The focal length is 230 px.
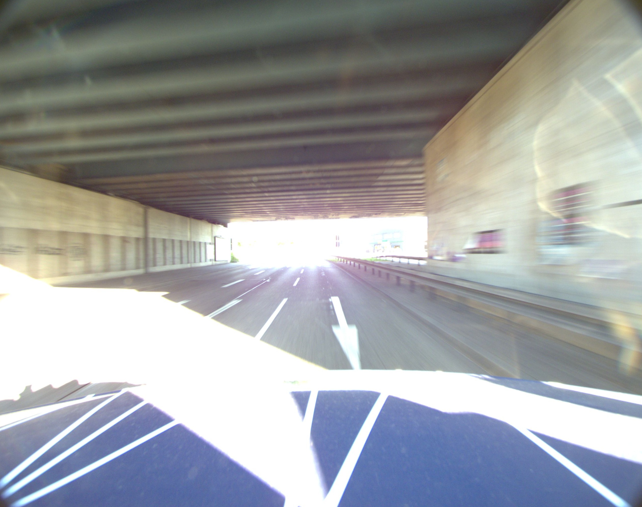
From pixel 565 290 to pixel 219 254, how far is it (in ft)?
90.7

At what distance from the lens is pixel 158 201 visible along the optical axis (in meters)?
15.7

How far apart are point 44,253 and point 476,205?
1561cm

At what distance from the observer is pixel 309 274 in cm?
1656

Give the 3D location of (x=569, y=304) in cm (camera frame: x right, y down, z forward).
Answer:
(335, 69, 316)

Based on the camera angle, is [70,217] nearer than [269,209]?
Yes

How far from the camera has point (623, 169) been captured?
2.62m

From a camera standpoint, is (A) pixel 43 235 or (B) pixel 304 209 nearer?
(A) pixel 43 235

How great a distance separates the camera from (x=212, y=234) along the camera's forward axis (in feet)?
82.1

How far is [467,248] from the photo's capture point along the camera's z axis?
17.7 feet

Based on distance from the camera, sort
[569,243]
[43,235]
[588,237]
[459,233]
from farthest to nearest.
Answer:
[43,235]
[459,233]
[569,243]
[588,237]

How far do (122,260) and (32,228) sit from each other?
4412 mm

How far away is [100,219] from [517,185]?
17.0m

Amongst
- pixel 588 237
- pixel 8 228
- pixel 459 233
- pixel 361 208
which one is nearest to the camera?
pixel 588 237

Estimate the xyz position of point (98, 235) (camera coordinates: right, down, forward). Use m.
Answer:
(-11.57, -0.94, 12.05)

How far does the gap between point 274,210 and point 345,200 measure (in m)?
6.73

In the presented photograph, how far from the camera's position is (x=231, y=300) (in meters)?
8.33

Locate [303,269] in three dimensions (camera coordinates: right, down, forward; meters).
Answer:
(-1.59, 1.40, 20.30)

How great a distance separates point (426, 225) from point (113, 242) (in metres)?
15.9

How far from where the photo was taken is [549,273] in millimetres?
3484

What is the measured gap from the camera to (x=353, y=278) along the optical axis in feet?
44.8

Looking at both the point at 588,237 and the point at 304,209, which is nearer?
the point at 588,237

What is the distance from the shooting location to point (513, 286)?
13.5ft
